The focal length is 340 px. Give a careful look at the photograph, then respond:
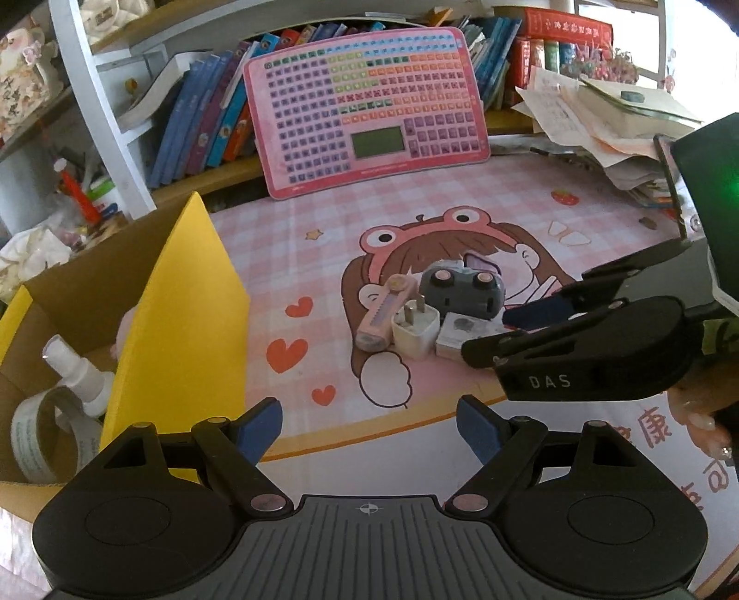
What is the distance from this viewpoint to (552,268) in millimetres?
278

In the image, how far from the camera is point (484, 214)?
34.6cm

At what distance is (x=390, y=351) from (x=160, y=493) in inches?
7.82

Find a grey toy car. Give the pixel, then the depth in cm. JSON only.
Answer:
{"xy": [462, 291], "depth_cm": 22.8}

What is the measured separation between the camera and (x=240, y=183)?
0.487 m

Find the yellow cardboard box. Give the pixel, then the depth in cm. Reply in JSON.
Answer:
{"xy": [185, 323], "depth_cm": 17.6}

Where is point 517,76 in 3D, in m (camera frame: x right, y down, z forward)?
(0.240, -0.398, 0.430)

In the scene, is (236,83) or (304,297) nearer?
(304,297)

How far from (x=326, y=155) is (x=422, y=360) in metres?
0.317

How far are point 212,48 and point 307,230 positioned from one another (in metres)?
0.487

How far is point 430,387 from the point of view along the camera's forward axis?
0.726 feet

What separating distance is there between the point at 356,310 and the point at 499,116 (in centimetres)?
42.8

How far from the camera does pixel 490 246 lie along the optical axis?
31.0cm

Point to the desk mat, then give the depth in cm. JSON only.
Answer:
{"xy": [296, 259], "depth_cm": 33.8}

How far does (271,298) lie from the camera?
304 millimetres

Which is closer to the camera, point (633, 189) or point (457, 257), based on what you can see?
point (457, 257)

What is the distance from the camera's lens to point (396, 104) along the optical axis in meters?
0.397

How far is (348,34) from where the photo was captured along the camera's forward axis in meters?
0.371

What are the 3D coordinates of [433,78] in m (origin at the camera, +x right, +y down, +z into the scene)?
(0.085, -0.327, 0.385)

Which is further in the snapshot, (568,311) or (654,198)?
(654,198)

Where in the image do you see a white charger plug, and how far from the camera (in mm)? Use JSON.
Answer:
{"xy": [414, 330], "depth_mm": 223}

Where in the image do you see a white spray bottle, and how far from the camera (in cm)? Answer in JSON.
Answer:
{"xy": [76, 374], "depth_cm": 14.1}

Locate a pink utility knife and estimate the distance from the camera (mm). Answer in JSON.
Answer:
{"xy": [384, 312], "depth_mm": 252}
